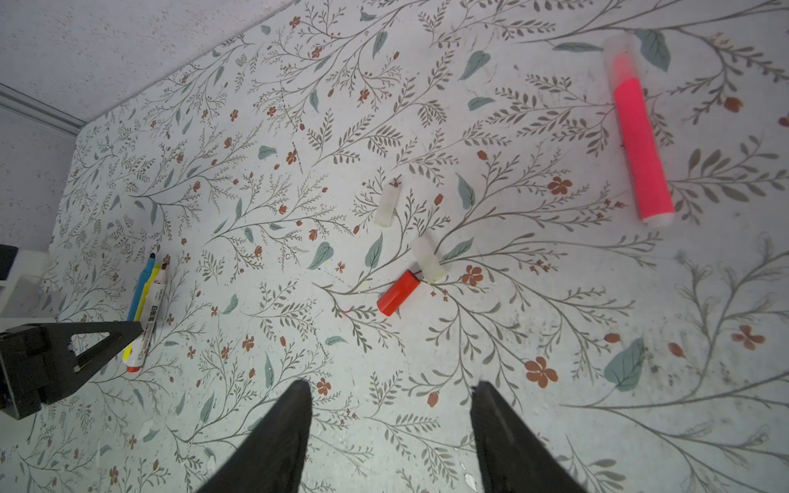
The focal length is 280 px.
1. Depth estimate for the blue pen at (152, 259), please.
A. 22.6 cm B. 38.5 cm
B
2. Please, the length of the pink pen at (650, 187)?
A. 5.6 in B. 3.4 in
A
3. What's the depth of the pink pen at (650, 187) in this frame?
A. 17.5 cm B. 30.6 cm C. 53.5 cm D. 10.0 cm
A
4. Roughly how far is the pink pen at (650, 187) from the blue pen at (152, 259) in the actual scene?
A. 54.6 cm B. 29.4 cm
A
